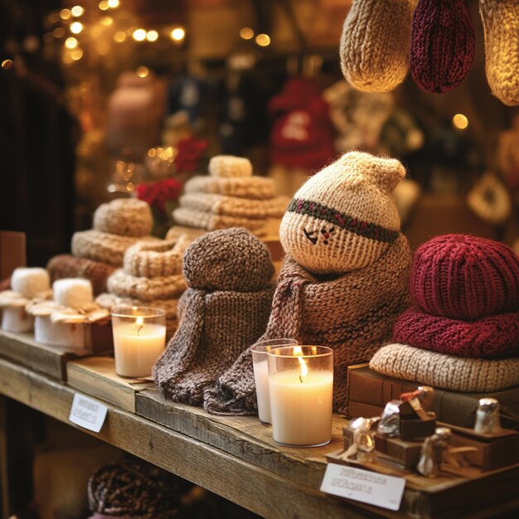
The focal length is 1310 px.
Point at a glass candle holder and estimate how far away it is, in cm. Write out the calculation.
Location: (301, 395)
Opposite edges: (300, 346), (303, 446)
Apparent size = sqrt((303 - 300)^2 + (446 - 346)^2) = 100 px
Physical size ≈ 9.5 cm
Distance = focal length * physical size / apparent size = 1310 * 9.5 / 100 = 124.5 cm
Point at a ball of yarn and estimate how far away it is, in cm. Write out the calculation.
Location: (133, 491)
Opposite edges: (88, 487), (179, 495)
Apparent size = sqrt((179 - 88)^2 + (495 - 487)^2) = 91 px
Physical size ≈ 11.0 cm
Distance = focal length * physical size / apparent size = 1310 * 11.0 / 91 = 158.4 cm
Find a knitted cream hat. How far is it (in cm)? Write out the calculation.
Location: (344, 215)
Opposite edges: (298, 261), (397, 160)
Apparent size = sqrt((397 - 298)^2 + (261 - 160)^2) = 141 px
Physical size ≈ 14.4 cm
Distance = focal length * physical size / apparent size = 1310 * 14.4 / 141 = 133.8 cm
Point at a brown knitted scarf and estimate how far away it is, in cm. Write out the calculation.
Location: (325, 322)
Opposite edges: (204, 405), (409, 263)
Apparent size = sqrt((409 - 204)^2 + (405 - 263)^2) = 249 px
Physical size ≈ 25.6 cm
Distance = focal length * physical size / apparent size = 1310 * 25.6 / 249 = 134.7 cm
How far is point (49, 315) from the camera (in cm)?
164.1
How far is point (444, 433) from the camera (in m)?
1.149
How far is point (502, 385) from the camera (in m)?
1.220
